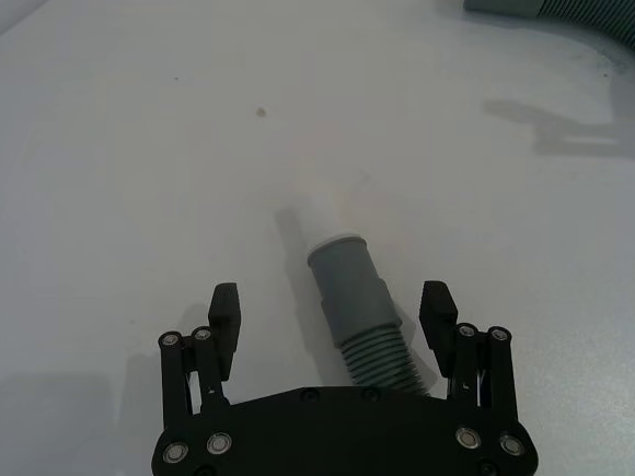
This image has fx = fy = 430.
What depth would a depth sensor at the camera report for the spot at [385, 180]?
Approximately 20.9 cm.

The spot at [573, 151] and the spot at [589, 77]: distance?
Approximately 4.9 cm.

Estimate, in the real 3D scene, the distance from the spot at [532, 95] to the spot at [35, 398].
Approximately 27.0 cm.

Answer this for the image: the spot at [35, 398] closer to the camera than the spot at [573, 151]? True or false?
True.

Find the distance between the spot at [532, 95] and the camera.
Approximately 22.1 cm.

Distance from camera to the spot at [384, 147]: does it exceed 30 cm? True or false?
False.

